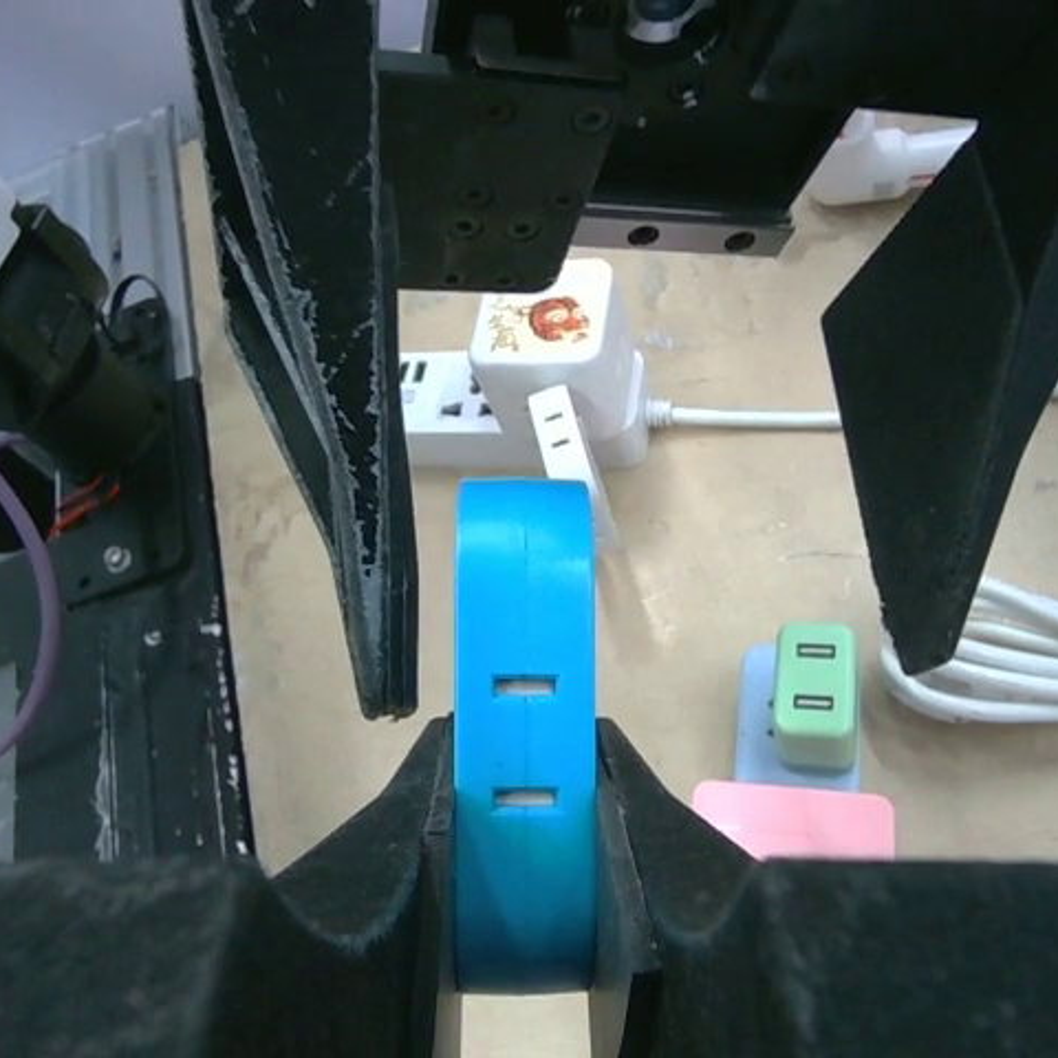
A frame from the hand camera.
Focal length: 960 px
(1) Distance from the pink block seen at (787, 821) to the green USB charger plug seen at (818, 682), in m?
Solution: 0.051 metres
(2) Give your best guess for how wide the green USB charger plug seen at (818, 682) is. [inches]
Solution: 1.1 inches
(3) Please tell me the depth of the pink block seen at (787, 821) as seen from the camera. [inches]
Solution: 11.1 inches
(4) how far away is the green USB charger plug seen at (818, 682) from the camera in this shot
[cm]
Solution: 31.3 centimetres
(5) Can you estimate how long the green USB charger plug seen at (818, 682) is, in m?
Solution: 0.049 metres
